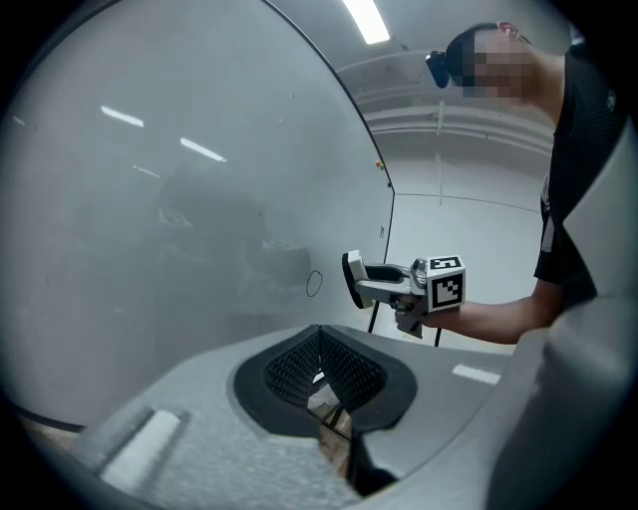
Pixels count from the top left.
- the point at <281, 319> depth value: 26 centimeters
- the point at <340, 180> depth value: 37 centimeters
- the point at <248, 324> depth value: 21 centimeters
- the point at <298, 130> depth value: 24 centimeters
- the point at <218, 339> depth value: 17 centimeters
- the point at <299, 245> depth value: 28 centimeters
